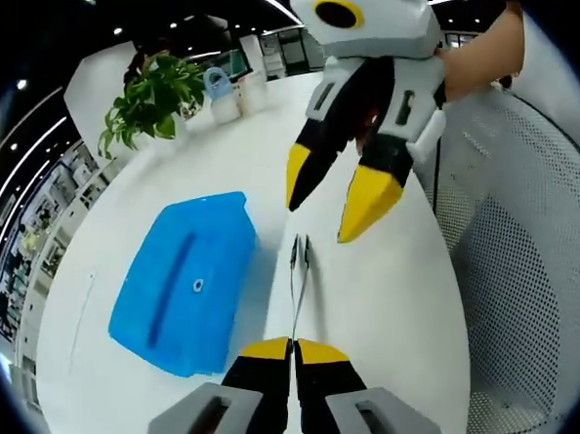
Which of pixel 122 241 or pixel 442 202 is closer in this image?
pixel 442 202

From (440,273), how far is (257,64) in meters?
5.83

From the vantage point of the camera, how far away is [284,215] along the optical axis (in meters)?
0.24

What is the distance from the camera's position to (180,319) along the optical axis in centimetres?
16.5

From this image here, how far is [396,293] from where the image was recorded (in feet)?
0.47

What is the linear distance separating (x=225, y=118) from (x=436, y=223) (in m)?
0.66

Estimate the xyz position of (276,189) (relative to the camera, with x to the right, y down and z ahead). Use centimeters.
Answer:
(-1.8, -3.7, 27.4)

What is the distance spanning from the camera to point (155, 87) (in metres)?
0.38

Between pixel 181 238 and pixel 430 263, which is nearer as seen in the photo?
pixel 430 263

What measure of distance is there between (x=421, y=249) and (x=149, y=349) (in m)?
0.27

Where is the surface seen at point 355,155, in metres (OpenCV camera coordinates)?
(0.098, -0.095, 0.291)

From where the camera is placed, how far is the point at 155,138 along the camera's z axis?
49.5cm

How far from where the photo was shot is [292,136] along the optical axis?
1.286 ft

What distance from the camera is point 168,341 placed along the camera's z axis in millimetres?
149

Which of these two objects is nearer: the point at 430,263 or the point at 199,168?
the point at 430,263

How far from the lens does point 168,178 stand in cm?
42.6

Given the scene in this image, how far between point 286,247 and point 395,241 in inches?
4.23

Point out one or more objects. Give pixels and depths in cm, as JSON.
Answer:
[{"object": "tweezers", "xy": [298, 272], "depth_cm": 18.0}]
